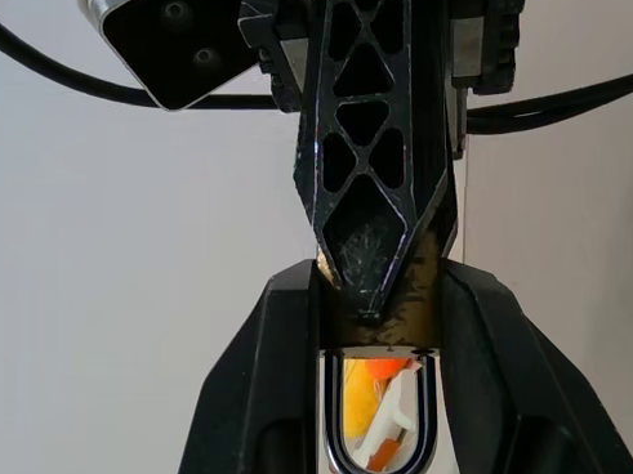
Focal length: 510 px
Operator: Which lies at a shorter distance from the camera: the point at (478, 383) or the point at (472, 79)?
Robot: The point at (478, 383).
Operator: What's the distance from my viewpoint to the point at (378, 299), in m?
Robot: 0.083m.
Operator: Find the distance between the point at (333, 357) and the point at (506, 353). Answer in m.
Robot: 0.032m.
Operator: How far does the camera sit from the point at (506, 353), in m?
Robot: 0.066m.
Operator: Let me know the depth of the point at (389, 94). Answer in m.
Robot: 0.087m.
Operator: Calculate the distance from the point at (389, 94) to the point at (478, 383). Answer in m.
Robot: 0.049m.
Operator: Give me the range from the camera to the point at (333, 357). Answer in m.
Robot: 0.088m.
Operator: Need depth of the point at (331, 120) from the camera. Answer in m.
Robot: 0.087m.
